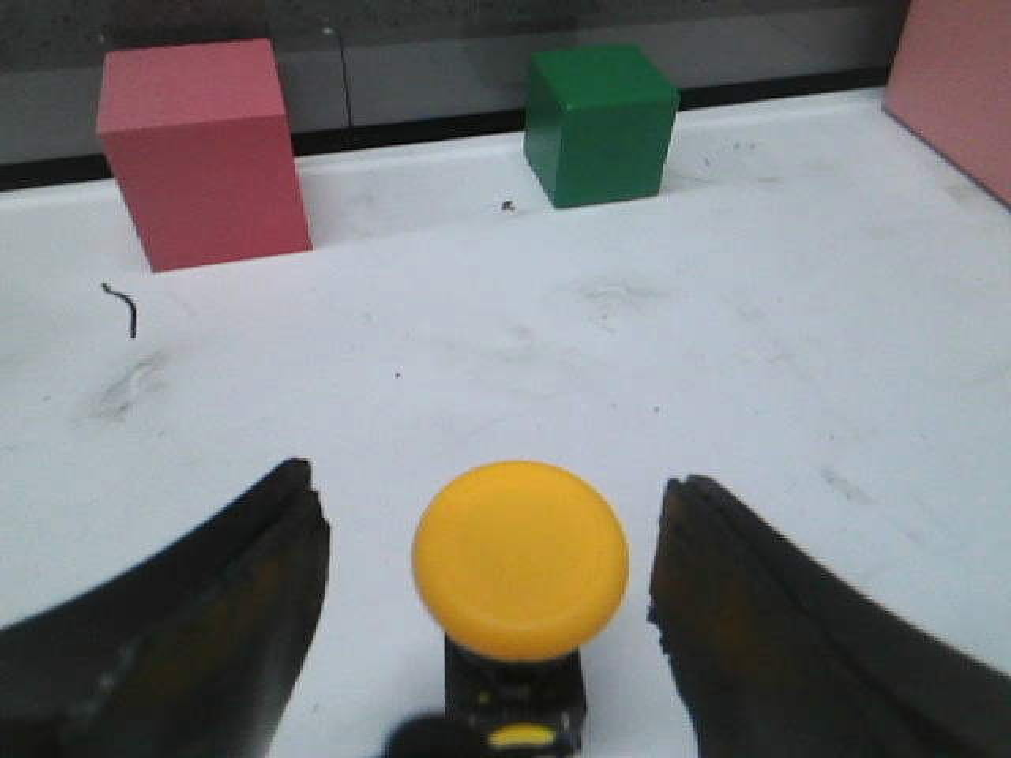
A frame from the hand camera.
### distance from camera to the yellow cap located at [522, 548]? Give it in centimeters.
12.9

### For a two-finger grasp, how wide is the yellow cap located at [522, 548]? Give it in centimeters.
3.5

